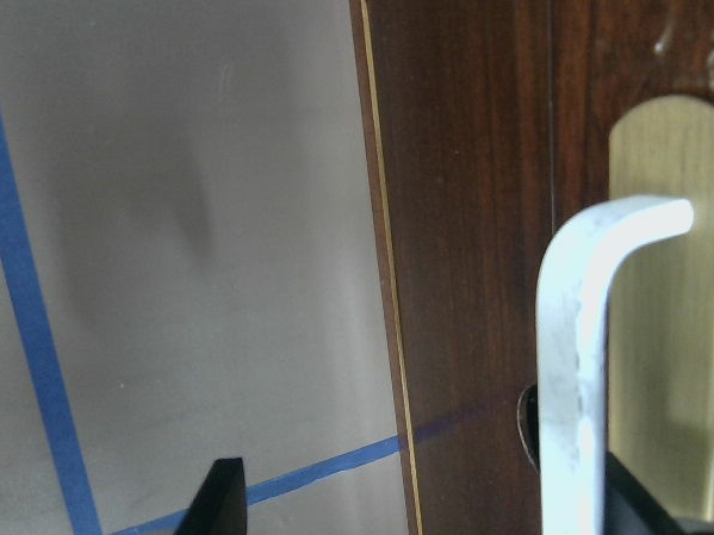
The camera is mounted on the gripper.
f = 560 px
When the point at (682, 210) and the dark-fronted drawer at (460, 219) are compared by distance to the camera, the closer is the point at (682, 210).
Measured from the camera, the point at (343, 277) is 27.5 cm away.
In camera coordinates, the point at (223, 287) has a depth of 25.0 cm.
